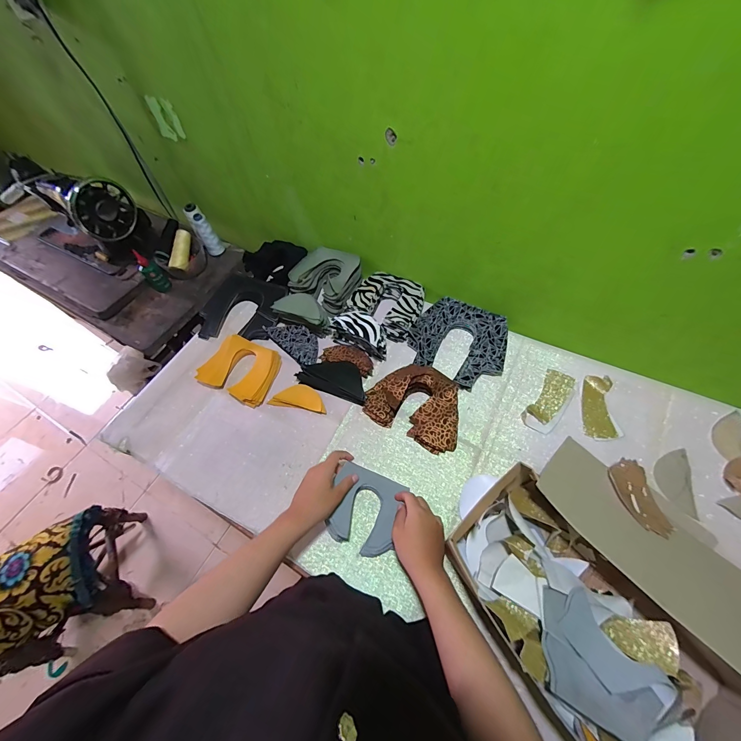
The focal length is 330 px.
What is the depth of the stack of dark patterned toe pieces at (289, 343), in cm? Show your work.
Opposite edges: (271, 326), (314, 363)
Physical span ~ 12.7 cm
Apparent span = sqrt((314 - 271)**2 + (363 - 326)**2) = 57 px
Depth = focal length * physical span / apparent span = 330 * 12.7 / 57 = 73.5 cm
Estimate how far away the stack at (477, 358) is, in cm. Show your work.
Opposite edges: (408, 332), (503, 366)
Physical span ~ 21.3 cm
Apparent span = sqrt((503 - 408)**2 + (366 - 332)**2) = 101 px
Depth = focal length * physical span / apparent span = 330 * 21.3 / 101 = 69.6 cm
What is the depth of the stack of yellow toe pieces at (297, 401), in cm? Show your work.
Opposite edges: (268, 400), (326, 411)
Physical span ~ 11.9 cm
Apparent span = sqrt((326 - 268)**2 + (411 - 400)**2) = 59 px
Depth = focal length * physical span / apparent span = 330 * 11.9 / 59 = 66.6 cm
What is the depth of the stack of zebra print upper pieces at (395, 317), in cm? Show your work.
Opposite edges: (359, 283), (416, 320)
Physical span ~ 15.5 cm
Apparent span = sqrt((416 - 359)**2 + (320 - 283)**2) = 68 px
Depth = focal length * physical span / apparent span = 330 * 15.5 / 68 = 75.2 cm
